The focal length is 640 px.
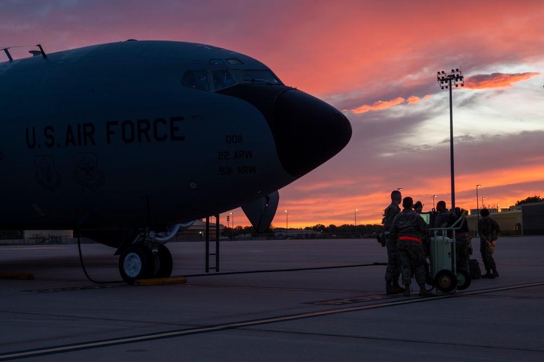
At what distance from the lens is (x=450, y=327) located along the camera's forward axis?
9086 millimetres

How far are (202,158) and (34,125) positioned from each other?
16.8 ft

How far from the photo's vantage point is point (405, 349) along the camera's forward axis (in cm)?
744

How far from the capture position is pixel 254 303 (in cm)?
1227

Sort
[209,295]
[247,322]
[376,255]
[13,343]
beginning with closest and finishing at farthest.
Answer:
[13,343] < [247,322] < [209,295] < [376,255]

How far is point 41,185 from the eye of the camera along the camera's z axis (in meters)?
17.5

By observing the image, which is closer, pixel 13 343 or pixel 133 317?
pixel 13 343

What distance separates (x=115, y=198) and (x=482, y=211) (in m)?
11.2

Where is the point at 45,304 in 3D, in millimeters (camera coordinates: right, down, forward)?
(-4422, 2421, 12617)

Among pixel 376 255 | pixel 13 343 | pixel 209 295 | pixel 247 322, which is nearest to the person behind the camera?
pixel 13 343

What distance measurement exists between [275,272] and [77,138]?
8303 millimetres

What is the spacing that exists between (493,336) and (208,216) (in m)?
10.2

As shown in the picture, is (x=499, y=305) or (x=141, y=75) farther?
(x=141, y=75)

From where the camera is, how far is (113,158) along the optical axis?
16.4 meters

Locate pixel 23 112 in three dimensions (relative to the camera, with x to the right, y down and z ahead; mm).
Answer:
(-6787, -1866, 17625)

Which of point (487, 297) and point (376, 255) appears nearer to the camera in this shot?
point (487, 297)

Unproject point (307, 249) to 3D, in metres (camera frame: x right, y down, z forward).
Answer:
(2.61, 5.04, 47.25)

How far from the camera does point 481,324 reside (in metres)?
9.38

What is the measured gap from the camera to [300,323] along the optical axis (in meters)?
9.45

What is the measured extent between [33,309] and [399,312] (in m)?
6.59

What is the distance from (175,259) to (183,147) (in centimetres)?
1685

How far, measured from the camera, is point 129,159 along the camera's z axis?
16.3m

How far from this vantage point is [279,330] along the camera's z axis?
349 inches
